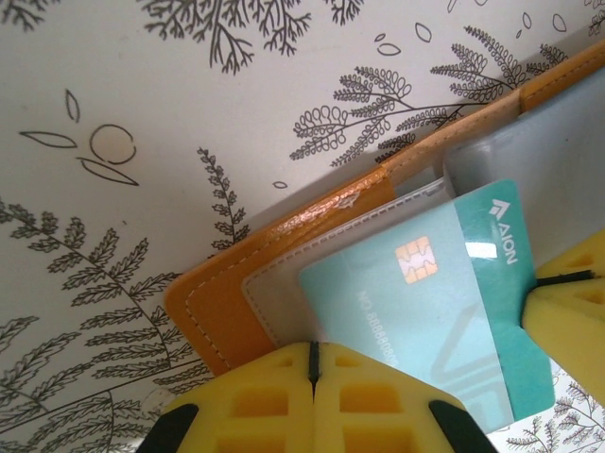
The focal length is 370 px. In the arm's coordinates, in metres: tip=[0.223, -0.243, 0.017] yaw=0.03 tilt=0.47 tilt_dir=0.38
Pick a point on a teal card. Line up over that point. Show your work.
Teal card: pixel (425, 296)
Where the gripper would land: (304, 350)
Gap right in the picture ≈ 0.027 m
Gap up in the picture ≈ 0.016 m
Picture right, in the arm's axes = (cos(yaw), sin(yaw)) = (cos(0.03), sin(0.03)) = (1.000, 0.030)
Picture up, in the arm's axes = (-sin(yaw), cos(yaw)) = (-0.030, 1.000)
Move = gap right × picture right + gap up × picture up = 0.027 × (1.000, 0.030) + 0.016 × (-0.030, 1.000) = (0.027, 0.017) m
New position = tip + move = (0.223, -0.243) + (0.027, 0.017) = (0.250, -0.226) m
Distance to move = √(0.027² + 0.017²) = 0.032 m
Already lined up (within 0.02 m)? 0.032 ≥ 0.02, so no
